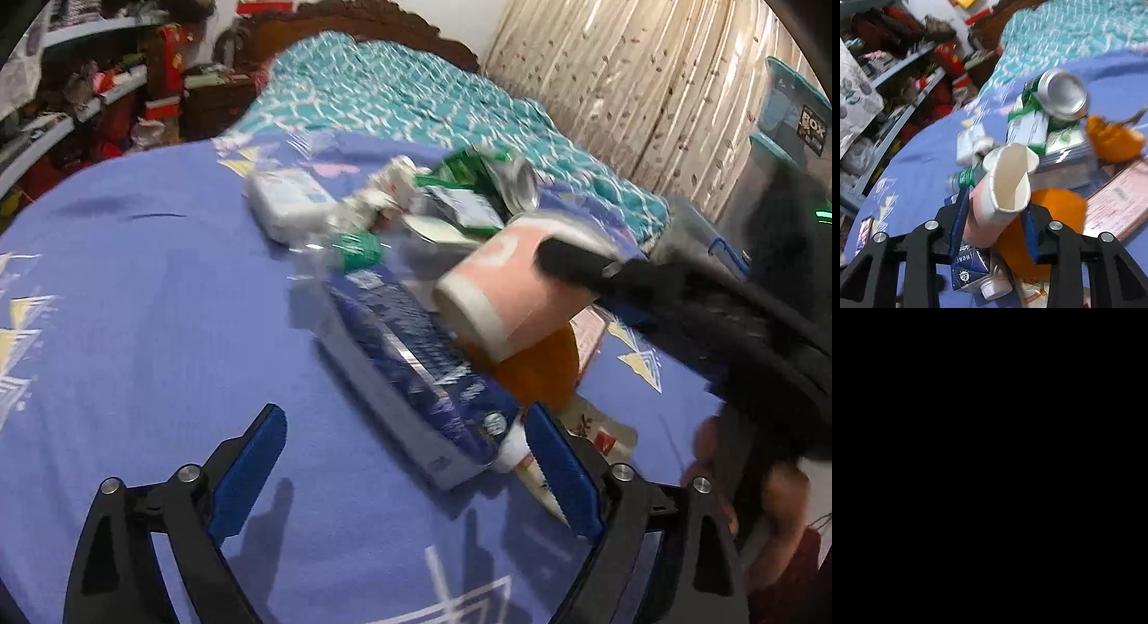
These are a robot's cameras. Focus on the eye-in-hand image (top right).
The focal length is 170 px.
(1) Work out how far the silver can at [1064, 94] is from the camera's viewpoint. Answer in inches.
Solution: 6.8 inches.
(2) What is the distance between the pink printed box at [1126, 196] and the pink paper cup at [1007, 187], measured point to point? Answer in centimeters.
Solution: 12.4 centimeters.
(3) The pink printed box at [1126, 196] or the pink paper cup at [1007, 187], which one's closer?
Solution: The pink paper cup.
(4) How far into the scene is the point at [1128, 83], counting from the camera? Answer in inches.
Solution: 10.3 inches.
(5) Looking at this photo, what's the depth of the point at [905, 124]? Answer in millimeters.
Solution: 1265 millimeters.
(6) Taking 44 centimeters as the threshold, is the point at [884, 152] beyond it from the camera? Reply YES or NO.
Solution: YES.
